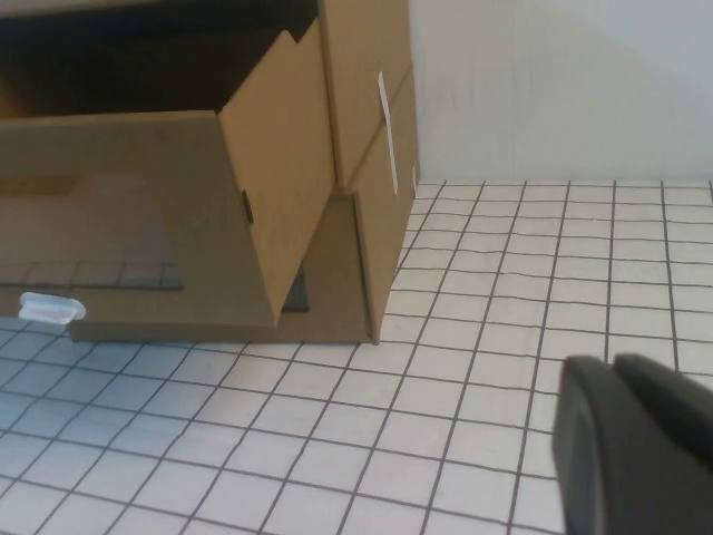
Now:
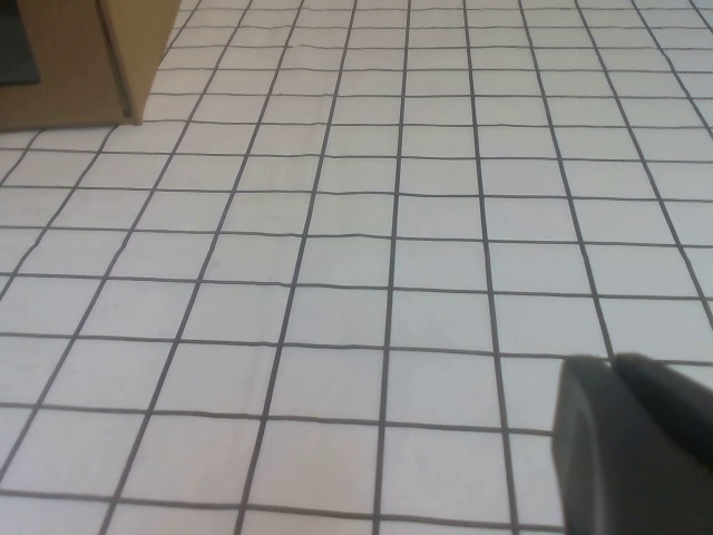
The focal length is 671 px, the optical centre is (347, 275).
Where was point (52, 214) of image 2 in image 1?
[312, 425]
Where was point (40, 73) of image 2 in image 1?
[309, 305]
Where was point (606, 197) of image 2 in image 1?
out of view
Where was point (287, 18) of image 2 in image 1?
[499, 243]
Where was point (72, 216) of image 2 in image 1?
[327, 429]
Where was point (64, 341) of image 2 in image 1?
out of view
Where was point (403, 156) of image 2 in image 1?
hidden
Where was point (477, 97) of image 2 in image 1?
[680, 341]
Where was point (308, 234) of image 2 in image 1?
[521, 472]
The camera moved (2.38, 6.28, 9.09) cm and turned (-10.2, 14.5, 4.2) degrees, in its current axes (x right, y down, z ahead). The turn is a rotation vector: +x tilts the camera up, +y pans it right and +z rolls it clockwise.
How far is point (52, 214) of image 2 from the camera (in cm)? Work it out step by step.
Match in image 1: (312, 425)
Lens distortion: small
Corrected for the turn = (312, 425) rotated by (10.2, -14.5, -4.2) degrees = (146, 315)
Parallax in y = 315 − 214 = 101 px
Pixels from centre = 315 − 275 = 40 px
Depth = (focal length × move down − pixels from centre × move ahead) / parallax = (671 × 6.28 − 40 × 9.09) / 101 = (4213.88 − 363.6) / 101 = 3850.28 / 101 = 38.1 cm
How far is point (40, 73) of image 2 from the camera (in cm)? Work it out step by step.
Match in image 1: (309, 305)
Lens distortion: small
Corrected for the turn = (309, 305) rotated by (10.2, -14.5, -4.2) degrees = (129, 192)
Parallax in y = 192 − 73 = 119 px
Pixels from centre = 192 − 275 = -83 px
Depth = (focal length × move down − pixels from centre × move ahead) / parallax = (671 × 6.28 − (-83) × 9.09) / 119 = (4213.88 − (-754.47)) / 119 = 4968.35 / 119 = 41.8 cm
